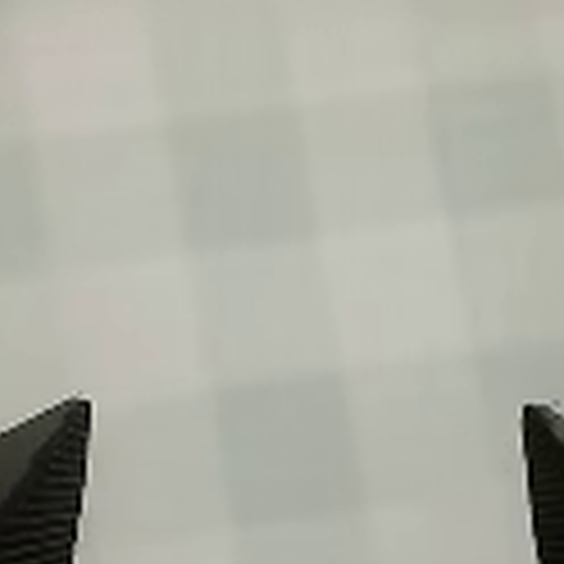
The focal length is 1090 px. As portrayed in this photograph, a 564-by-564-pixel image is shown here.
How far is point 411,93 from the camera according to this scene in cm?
32.2

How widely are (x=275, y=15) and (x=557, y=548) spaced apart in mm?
239

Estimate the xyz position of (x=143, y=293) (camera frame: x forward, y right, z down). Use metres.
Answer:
(0.316, -0.040, 0.003)

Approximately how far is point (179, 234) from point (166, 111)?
36mm

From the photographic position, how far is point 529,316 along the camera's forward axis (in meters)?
0.319

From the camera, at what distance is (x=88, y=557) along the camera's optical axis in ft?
1.017

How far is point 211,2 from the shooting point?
1.057ft

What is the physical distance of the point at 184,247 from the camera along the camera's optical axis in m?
0.317

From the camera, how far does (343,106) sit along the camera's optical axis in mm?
321

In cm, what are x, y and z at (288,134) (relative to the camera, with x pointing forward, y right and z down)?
(32.0, 0.2, -4.3)

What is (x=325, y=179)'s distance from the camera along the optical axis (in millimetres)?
320

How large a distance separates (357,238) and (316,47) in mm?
58

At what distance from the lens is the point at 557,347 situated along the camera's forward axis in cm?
31.8

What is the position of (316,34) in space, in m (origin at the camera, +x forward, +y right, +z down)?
(0.322, 0.010, -0.073)

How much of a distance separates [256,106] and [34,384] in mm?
103

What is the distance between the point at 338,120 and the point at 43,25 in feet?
0.297

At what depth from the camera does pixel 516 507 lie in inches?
12.34

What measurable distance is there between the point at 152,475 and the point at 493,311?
0.358ft
